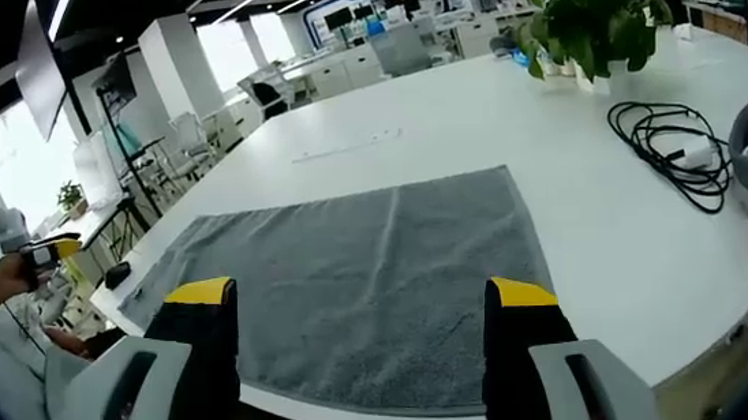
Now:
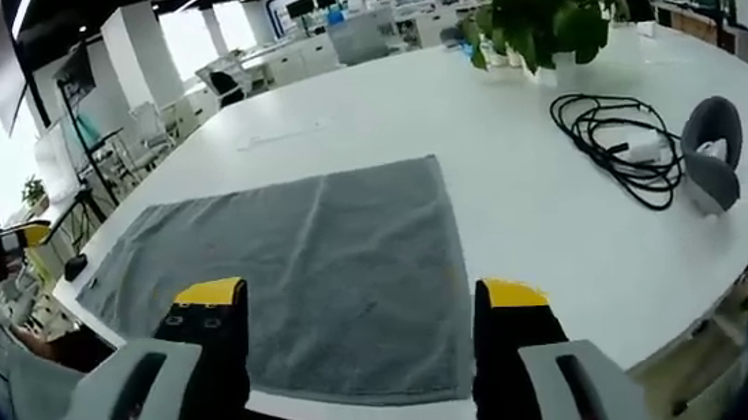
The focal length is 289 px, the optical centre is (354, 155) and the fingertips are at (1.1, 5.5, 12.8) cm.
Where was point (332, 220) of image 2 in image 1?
[409, 234]
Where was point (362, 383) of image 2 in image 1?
[457, 396]
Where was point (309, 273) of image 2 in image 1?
[391, 289]
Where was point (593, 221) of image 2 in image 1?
[656, 227]
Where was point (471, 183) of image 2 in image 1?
[544, 194]
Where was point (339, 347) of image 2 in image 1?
[428, 362]
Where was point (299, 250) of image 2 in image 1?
[379, 265]
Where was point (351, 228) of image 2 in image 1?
[431, 242]
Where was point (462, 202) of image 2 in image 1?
[536, 213]
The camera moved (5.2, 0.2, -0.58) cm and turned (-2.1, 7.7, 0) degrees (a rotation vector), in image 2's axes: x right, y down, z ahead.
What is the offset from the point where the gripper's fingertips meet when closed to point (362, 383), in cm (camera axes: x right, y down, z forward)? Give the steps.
In image 1: (457, 396)
Lens distortion: too large to triangulate
Depth ≈ 18.1 cm
Right of the camera ≈ 0.7 cm
Down from the camera ≈ 18.7 cm
From the fingertips = (right, down, depth) − fingertips = (0.7, 18.7, 18.1) − (1.1, 5.5, 12.8) = (-0.4, 13.2, 5.3) cm
Would closing now pinch that exact spot? no
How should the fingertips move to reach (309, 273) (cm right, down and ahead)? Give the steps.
In image 1: (391, 289)
Lens distortion: too large to triangulate
Depth ≈ 30.6 cm
Right of the camera ≈ -5.1 cm
Down from the camera ≈ 13.4 cm
From the fingertips = (right, down, depth) − fingertips = (-5.1, 13.4, 30.6) − (1.1, 5.5, 12.8) = (-6.2, 7.9, 17.8) cm
Would closing now pinch that exact spot? no
